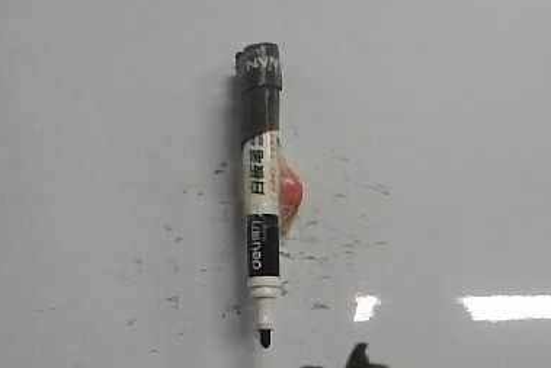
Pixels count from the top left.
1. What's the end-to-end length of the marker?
I'd say 13.3 centimeters.
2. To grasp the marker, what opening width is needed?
It's about 1.6 centimeters across.
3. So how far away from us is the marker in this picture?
The marker sits about 32.2 centimeters away.
